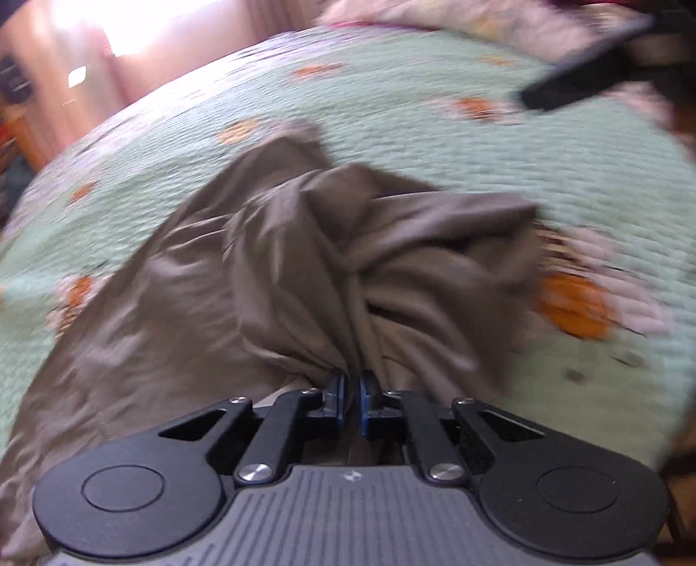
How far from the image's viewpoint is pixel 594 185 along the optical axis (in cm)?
26.1

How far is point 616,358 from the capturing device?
0.538ft

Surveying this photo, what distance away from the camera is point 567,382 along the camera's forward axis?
0.540ft

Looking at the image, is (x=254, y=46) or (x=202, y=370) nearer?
(x=202, y=370)

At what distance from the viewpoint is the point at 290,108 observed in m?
0.46

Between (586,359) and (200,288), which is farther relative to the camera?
(200,288)

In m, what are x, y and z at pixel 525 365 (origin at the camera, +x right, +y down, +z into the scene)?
(0.105, 0.040, 0.175)

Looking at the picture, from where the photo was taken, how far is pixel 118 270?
0.27 m

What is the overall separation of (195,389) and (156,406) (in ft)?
0.13

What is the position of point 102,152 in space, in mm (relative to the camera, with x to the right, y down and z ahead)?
(-716, -424, 652)

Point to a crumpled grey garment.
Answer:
(305, 244)

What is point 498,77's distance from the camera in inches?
18.26

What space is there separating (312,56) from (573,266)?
2.846 ft

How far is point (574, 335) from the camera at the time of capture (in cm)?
18.1

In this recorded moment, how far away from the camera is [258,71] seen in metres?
0.72

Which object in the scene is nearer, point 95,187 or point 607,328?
point 607,328

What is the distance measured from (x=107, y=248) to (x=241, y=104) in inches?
15.58

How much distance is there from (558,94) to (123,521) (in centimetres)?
21.6

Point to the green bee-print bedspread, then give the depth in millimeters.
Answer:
[392, 109], 403 millimeters
